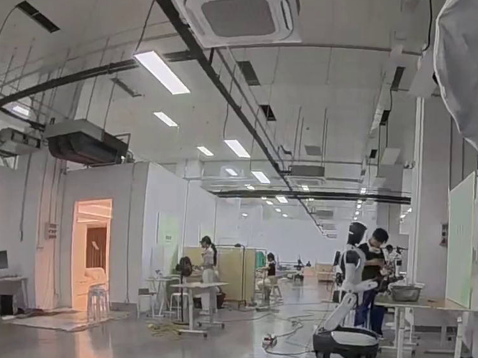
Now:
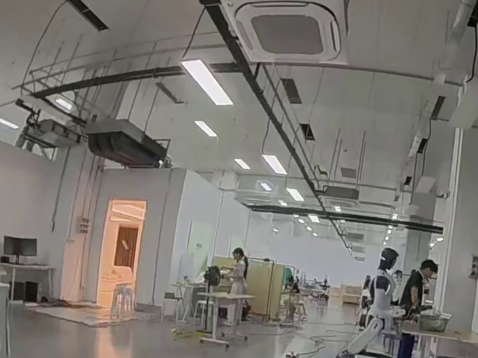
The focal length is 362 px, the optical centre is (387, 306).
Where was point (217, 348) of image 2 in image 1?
[196, 338]
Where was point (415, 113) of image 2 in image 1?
[375, 86]
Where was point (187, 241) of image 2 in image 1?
[156, 235]
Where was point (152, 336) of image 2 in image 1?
[130, 334]
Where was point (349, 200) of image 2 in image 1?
[315, 178]
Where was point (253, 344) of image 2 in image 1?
[231, 331]
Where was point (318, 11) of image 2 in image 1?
out of view
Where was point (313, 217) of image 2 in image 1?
[280, 198]
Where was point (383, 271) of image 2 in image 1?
[352, 245]
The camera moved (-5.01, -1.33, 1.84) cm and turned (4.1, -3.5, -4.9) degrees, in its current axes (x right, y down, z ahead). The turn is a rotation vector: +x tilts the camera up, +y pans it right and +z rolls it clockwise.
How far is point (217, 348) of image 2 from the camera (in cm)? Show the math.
Match in image 1: (196, 338)
Lens distortion: too large to triangulate
Estimated depth: about 475.2 cm
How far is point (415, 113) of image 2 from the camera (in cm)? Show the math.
Match in image 1: (375, 86)
Lens distortion: too large to triangulate
Estimated depth: about 625.5 cm
